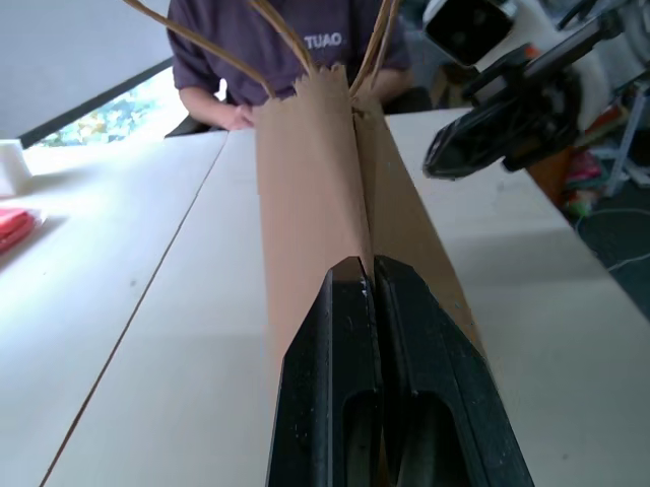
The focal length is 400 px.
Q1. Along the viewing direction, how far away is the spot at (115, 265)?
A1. 40.0 centimetres

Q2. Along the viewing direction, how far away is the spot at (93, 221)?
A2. 48.0 centimetres

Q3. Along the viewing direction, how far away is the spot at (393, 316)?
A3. 6.9 centimetres

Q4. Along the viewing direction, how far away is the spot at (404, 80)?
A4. 91.9 centimetres

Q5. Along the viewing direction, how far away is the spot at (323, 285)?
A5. 7.9 centimetres

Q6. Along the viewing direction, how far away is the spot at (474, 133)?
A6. 20.3 centimetres

